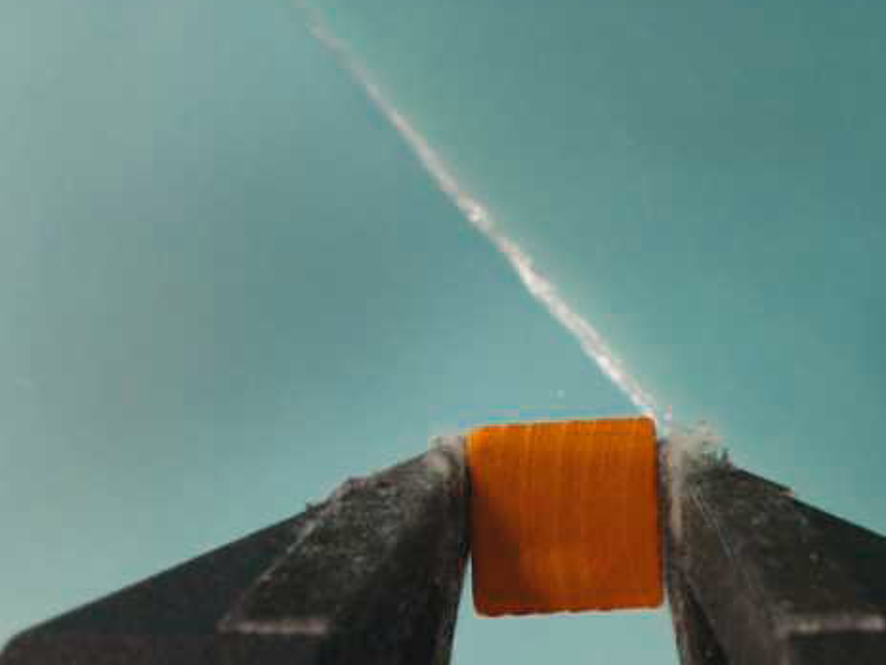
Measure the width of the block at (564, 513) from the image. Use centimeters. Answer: 2.1
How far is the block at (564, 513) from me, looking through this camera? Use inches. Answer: 5.4
